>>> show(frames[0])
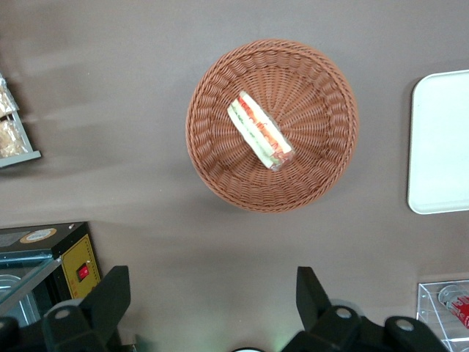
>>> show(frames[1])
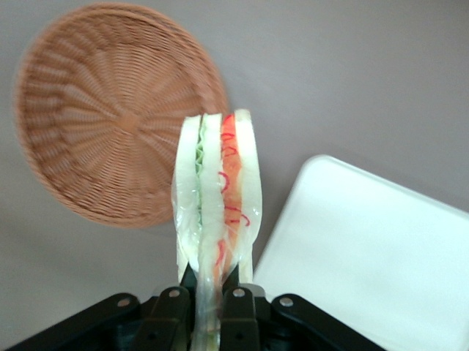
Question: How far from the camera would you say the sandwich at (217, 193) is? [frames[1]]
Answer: Roughly 5.9 inches from the viewpoint.

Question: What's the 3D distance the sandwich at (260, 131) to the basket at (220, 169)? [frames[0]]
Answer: That's roughly 5.2 inches.

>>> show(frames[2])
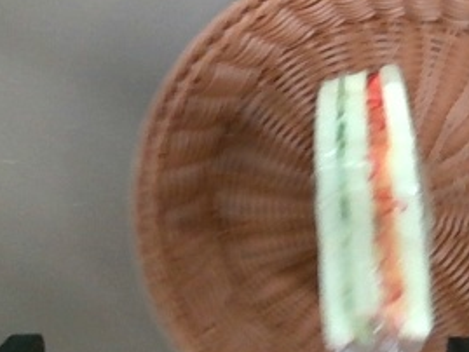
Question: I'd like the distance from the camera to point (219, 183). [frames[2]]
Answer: It's 16.3 inches away.

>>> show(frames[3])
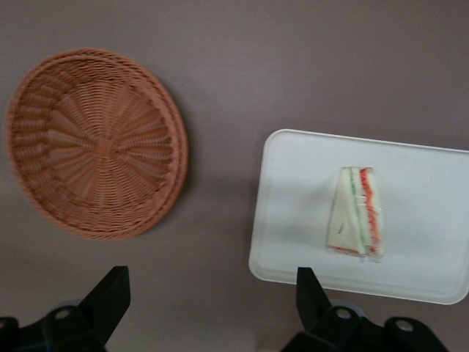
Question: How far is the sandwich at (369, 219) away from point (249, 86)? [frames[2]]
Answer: ~4.7 inches

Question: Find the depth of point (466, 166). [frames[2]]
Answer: The camera is 14.9 inches from point (466, 166).

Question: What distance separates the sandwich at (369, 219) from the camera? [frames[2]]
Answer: 12.4 inches.

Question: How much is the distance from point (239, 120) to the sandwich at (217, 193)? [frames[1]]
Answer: Around 2.3 inches.

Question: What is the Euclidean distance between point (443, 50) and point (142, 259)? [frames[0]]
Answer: Somewhere around 27.8 inches.

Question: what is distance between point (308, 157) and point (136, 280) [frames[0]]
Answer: Somewhere around 18.1 inches.

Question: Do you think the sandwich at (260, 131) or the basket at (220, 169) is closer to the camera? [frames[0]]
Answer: I'd say the sandwich.

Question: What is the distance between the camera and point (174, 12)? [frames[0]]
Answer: I'd say 19.3 inches.

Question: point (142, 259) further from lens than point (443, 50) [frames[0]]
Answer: Yes

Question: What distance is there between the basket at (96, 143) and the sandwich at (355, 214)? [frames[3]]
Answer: Somewhere around 17.6 inches.

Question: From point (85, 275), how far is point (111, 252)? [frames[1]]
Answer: ~2.7 inches

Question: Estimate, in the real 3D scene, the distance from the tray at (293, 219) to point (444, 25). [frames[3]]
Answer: ~14.5 inches

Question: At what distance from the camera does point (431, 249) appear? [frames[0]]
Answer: It's 23.3 inches away.

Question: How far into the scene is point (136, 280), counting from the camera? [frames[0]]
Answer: It's about 25.0 inches away.

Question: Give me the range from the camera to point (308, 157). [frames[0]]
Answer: It's about 21.1 inches away.

